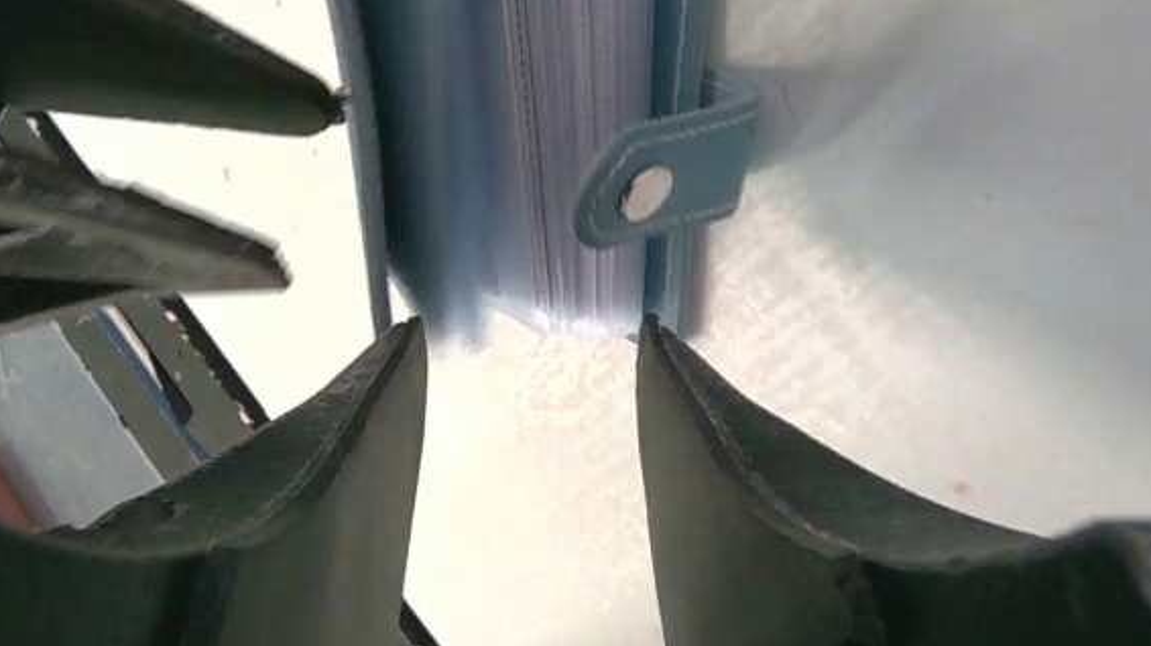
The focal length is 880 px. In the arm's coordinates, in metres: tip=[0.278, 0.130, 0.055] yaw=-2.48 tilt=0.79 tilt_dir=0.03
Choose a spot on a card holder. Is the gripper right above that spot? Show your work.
Card holder: pixel (543, 59)
Going straight down, the gripper lands at: (616, 283)
Gap right in the picture ≈ -0.010 m
Gap up in the picture ≈ 0.044 m
Picture right, in the arm's axes = (cos(yaw), sin(yaw)) = (cos(-2.48), sin(-2.48)) = (-0.789, -0.614)
Picture up, in the arm's axes = (-sin(yaw), cos(yaw)) = (0.614, -0.789)
Move = gap right × picture right + gap up × picture up = -0.010 × (-0.789, -0.614) + 0.044 × (0.614, -0.789) = (0.035, -0.029) m
Goal = tip + move = (0.278, 0.130) + (0.035, -0.029) = (0.313, 0.101) m
Distance to move = √(0.035² + (-0.029)²) = 0.045 m
Lined up (within 0.02 m)? 0.045 ≥ 0.02, so no
